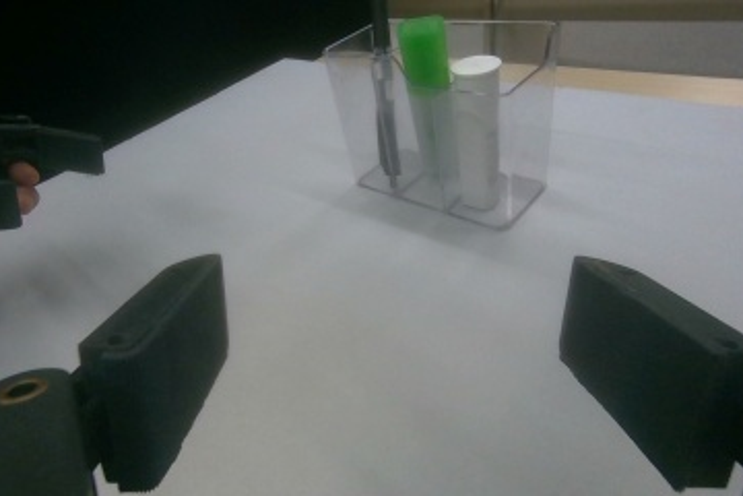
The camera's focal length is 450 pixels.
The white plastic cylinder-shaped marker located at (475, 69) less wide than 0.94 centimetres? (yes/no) no
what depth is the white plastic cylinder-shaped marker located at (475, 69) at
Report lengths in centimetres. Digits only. 23.5
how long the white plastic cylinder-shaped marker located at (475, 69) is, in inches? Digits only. 3.3
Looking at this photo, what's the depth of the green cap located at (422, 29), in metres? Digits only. 0.226
